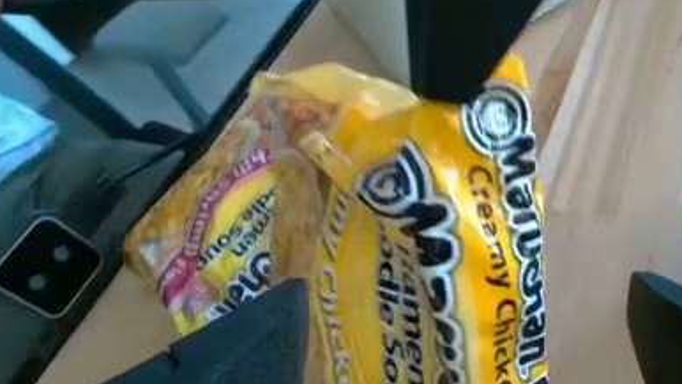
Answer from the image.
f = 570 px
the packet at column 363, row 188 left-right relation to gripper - left
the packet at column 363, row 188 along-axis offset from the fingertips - 3 centimetres
